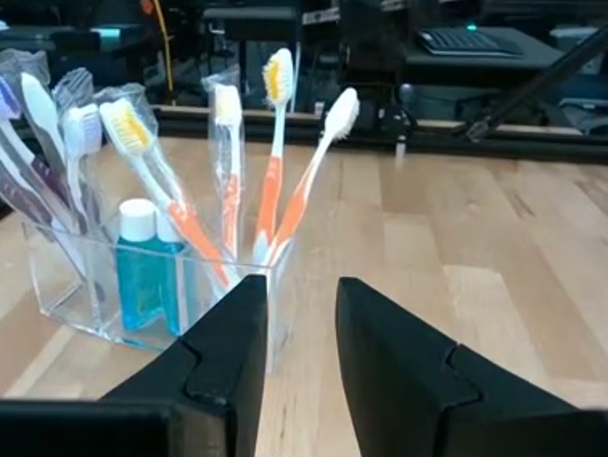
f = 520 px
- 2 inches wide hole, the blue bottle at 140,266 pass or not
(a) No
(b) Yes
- (b) Yes
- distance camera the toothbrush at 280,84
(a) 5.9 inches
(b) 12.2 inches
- (b) 12.2 inches
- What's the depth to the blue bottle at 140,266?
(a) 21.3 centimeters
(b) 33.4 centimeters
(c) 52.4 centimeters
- (b) 33.4 centimeters
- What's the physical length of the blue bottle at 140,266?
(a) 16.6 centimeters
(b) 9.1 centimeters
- (b) 9.1 centimeters
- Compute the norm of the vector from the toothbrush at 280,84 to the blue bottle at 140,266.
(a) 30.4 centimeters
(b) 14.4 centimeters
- (b) 14.4 centimeters
